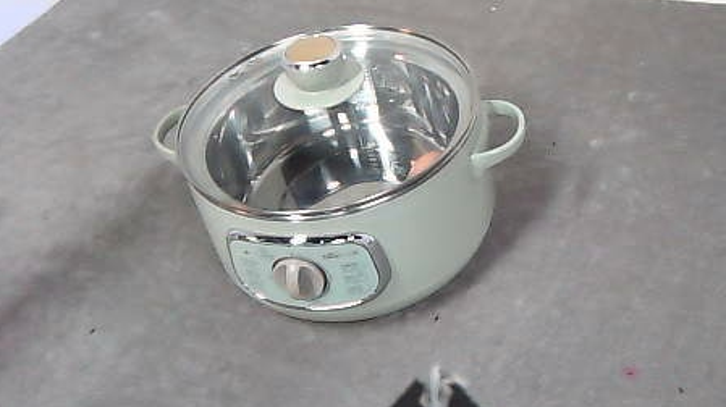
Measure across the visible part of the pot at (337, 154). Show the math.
Real span: about 23.4 cm
Opposite edges: (215, 244), (478, 96)
Span in pixels = sqrt((478 - 215)^2 + (244 - 96)^2) = 302 px
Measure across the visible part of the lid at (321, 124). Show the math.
Real span: about 23.6 cm
Opposite edges: (179, 153), (474, 94)
Span in pixels = sqrt((474 - 179)^2 + (153 - 94)^2) = 301 px
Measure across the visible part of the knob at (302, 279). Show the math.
Real span: about 3.9 cm
Opposite edges: (281, 260), (319, 294)
Span in pixels = sqrt((319 - 281)^2 + (294 - 260)^2) = 51 px
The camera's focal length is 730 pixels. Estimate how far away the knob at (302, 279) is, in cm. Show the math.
Depth = focal length * real span / span in pixels = 730 * 3.9 / 51 = 55.8 cm
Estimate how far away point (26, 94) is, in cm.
90.5
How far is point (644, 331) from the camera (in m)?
0.562
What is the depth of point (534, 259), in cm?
62.7
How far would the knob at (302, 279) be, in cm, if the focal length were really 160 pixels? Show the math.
Depth = focal length * real span / span in pixels = 160 * 3.9 / 51 = 12.2 cm
